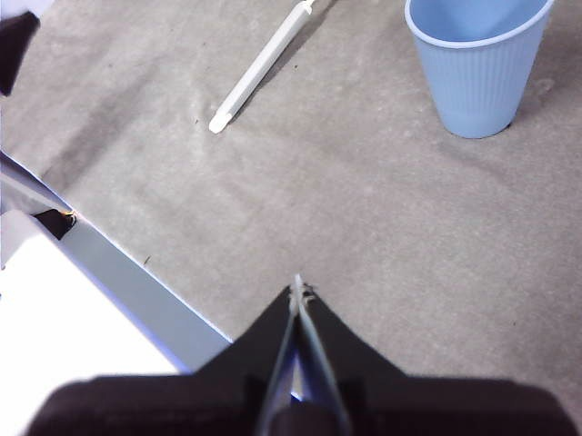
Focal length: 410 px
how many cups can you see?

there is one cup.

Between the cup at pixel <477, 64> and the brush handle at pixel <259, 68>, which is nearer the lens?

Going with the cup.

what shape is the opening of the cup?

round

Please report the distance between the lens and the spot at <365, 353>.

Around 0.088m.

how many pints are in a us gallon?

8 pints

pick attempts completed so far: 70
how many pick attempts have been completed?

70 pick attempts

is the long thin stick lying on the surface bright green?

no, it's white

